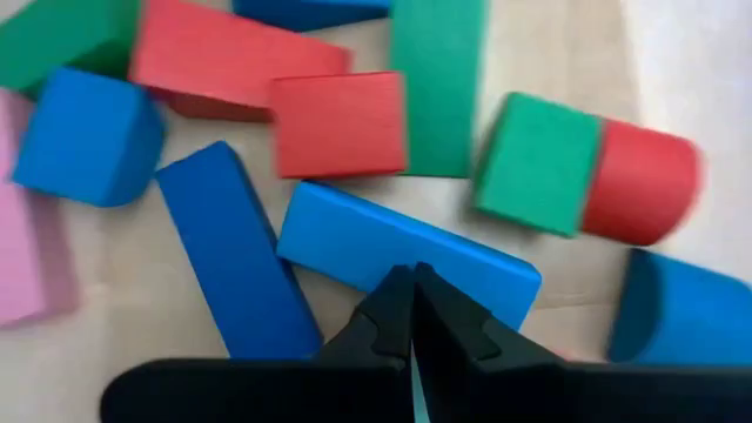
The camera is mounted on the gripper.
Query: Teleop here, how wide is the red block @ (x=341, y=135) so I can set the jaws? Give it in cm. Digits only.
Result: 3.8
